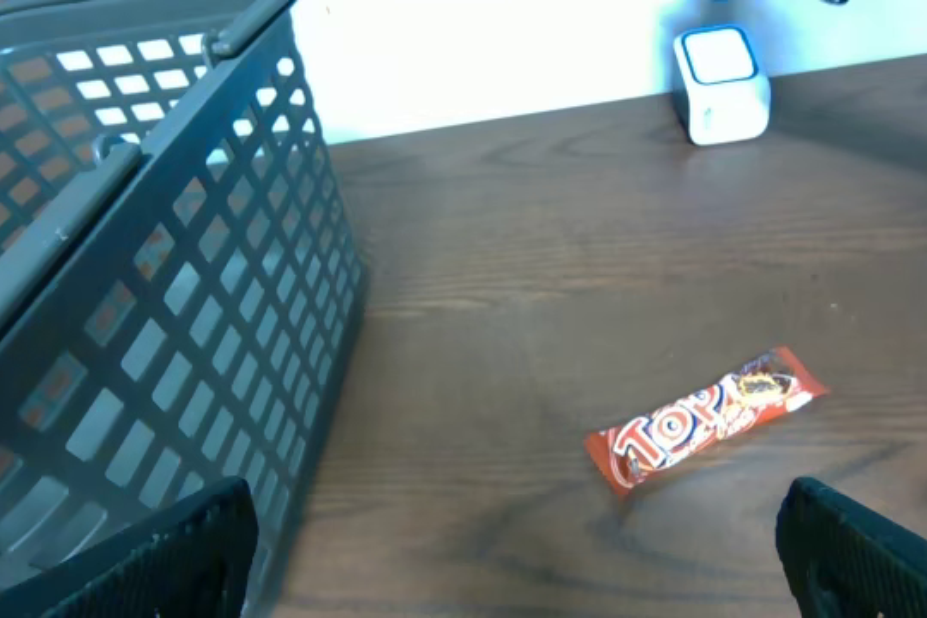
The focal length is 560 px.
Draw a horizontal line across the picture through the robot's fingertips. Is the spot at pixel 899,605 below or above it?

below

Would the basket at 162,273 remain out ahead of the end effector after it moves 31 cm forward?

no

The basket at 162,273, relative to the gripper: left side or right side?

left

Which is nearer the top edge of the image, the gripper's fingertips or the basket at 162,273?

the basket at 162,273

